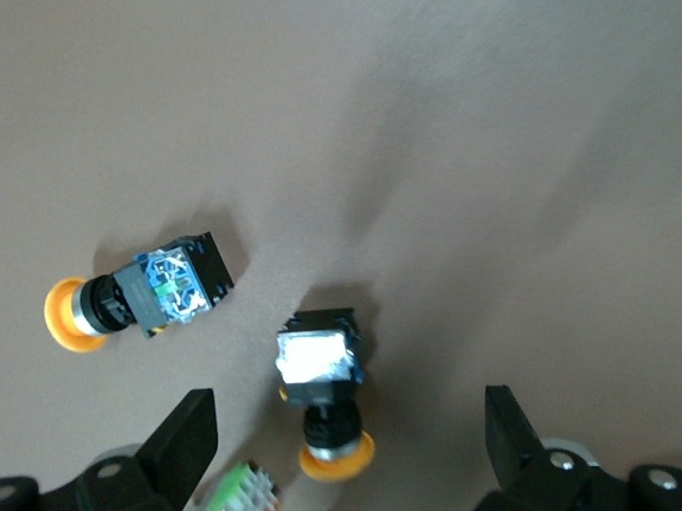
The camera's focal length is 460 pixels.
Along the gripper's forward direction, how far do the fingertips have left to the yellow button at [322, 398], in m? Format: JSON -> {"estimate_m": 0.049}
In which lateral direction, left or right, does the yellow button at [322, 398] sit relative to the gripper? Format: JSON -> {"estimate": "left"}
